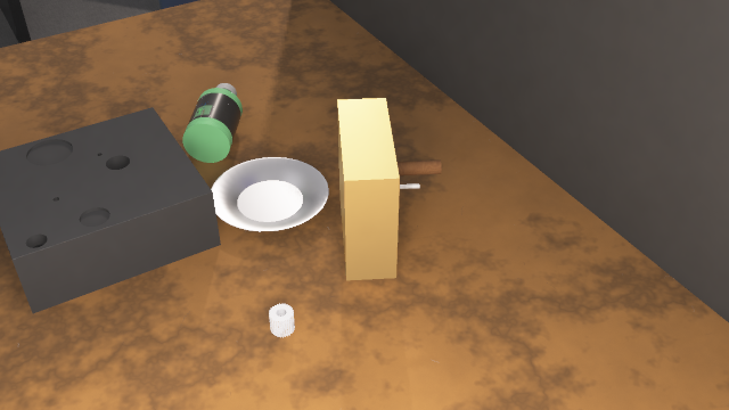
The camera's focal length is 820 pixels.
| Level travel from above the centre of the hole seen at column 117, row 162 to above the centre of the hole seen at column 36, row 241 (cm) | 14.1 |
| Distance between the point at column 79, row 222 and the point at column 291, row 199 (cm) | 25.2 |
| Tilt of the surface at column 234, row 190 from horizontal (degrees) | 27 |
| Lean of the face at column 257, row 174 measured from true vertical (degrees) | 64 |
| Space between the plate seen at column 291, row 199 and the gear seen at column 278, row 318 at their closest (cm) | 12.0 |
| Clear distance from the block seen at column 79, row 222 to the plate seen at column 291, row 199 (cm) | 1.0 |
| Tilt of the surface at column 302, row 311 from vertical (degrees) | 90 |
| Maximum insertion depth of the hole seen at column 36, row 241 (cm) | 1.4 |
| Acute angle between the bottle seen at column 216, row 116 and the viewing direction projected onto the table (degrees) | 4 |
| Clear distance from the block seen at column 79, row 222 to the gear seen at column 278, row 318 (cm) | 13.7 |
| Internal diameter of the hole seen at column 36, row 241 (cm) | 2.1 |
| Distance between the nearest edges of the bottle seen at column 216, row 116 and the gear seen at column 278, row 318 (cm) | 28.0 |
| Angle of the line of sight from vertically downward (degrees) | 50 |
